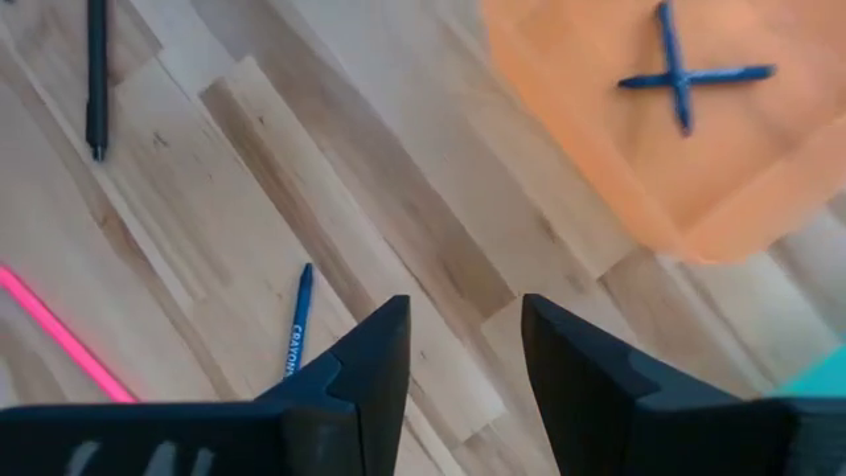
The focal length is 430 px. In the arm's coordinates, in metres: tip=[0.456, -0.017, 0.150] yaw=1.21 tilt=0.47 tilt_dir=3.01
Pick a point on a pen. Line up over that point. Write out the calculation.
Pen: pixel (98, 25)
Where the gripper would land: (478, 293)
Gap right in the image ≈ -0.253 m
Gap up in the image ≈ 0.177 m
Image right, in the arm's axes = (cos(yaw), sin(yaw)) = (cos(1.21), sin(1.21)) = (0.353, 0.936)
Image up, in the arm's axes = (-sin(yaw), cos(yaw)) = (-0.936, 0.353)
Move = gap right × image right + gap up × image up = -0.253 × (0.353, 0.936) + 0.177 × (-0.936, 0.353) = (-0.255, -0.174) m
Goal = tip + move = (0.456, -0.017) + (-0.255, -0.174) = (0.201, -0.191) m
Length of the move = √((-0.255)² + (-0.174)²) = 0.309 m
Lined up before the move (within 0.02 m)? 0.309 ≥ 0.02, so no
